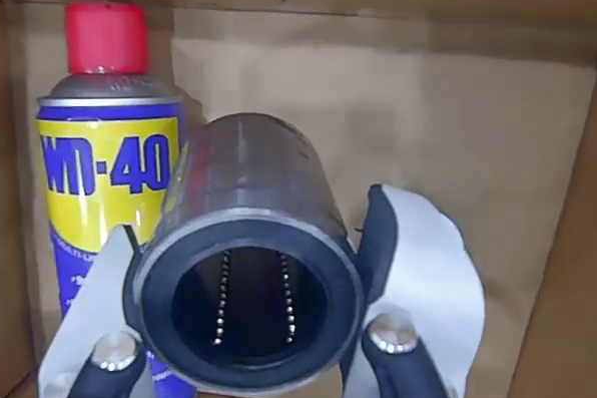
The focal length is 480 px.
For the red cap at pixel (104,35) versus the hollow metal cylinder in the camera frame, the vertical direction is up.
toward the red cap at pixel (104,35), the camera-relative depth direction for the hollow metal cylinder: farther
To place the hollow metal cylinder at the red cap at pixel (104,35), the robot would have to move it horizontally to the left in the image.
